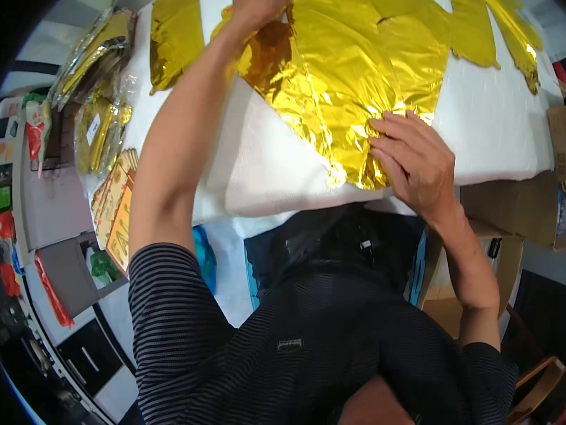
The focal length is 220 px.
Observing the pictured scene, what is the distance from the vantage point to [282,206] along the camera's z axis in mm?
298

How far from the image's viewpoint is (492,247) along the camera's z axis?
596 millimetres

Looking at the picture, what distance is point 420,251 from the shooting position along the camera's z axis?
548 millimetres

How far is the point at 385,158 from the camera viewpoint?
0.23 metres

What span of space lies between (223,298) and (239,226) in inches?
27.58

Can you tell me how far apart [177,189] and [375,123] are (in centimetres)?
24.0

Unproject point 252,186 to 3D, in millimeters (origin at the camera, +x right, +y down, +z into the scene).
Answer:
(-41, -35, 290)

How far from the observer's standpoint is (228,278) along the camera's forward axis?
1.02 meters

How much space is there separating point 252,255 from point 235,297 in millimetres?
615

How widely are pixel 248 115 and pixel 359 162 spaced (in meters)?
0.16

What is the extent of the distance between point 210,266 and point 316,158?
2.888 feet

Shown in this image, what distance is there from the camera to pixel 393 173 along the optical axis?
234mm

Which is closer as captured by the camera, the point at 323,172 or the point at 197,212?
the point at 323,172

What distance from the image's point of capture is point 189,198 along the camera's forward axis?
0.728 feet

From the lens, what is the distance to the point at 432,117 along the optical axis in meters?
0.22

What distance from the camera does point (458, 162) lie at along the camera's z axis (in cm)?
23.0

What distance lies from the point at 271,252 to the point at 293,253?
57mm

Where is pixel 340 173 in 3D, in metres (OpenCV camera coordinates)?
(0.072, -0.049, 0.263)

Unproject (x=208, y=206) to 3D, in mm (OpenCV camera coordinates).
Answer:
(-110, -10, 310)
